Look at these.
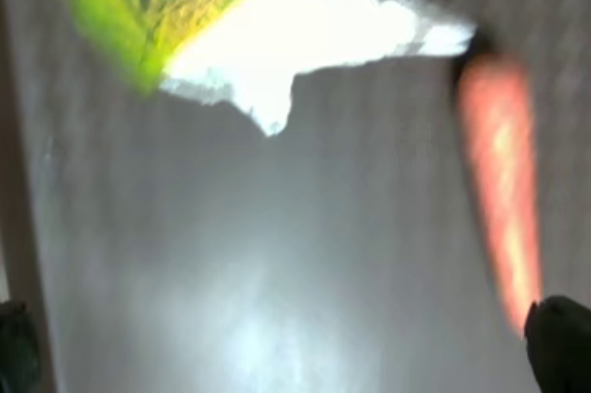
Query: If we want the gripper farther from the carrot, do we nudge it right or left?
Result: left
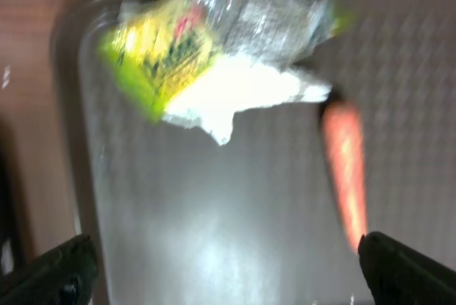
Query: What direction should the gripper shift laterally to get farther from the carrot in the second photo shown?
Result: left
